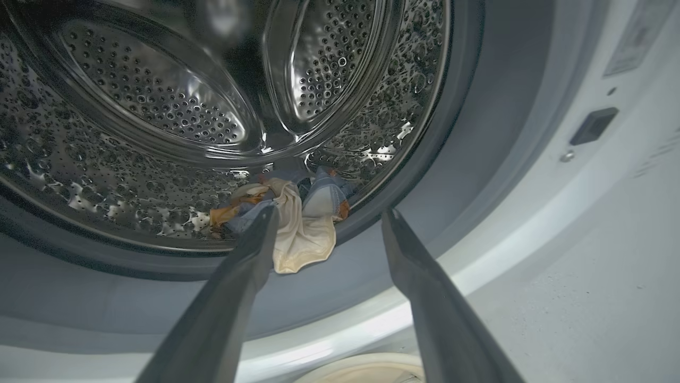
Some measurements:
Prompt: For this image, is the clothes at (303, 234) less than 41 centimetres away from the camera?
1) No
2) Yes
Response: 2)

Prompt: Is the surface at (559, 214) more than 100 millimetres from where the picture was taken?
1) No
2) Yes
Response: 2)

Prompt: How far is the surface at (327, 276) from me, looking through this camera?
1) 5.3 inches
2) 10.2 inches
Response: 2)

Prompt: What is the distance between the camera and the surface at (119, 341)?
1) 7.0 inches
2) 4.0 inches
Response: 1)

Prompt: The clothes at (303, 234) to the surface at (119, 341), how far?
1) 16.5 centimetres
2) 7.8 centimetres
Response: 1)

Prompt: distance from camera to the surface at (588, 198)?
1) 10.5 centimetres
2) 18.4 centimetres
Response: 2)

